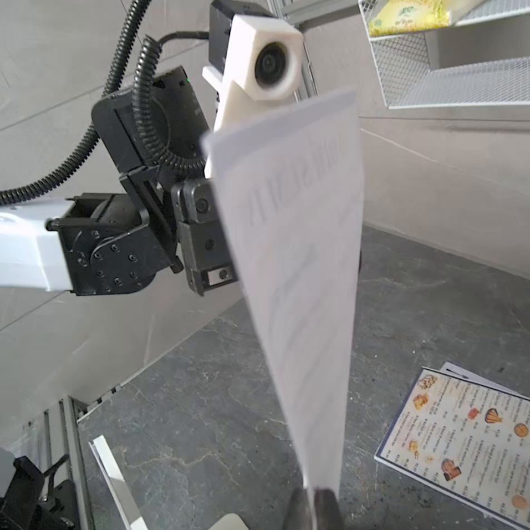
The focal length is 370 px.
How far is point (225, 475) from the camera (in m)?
0.52
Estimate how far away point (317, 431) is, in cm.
8.8
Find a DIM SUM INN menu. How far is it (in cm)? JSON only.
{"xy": [499, 448], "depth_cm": 43.0}
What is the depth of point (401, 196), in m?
0.77
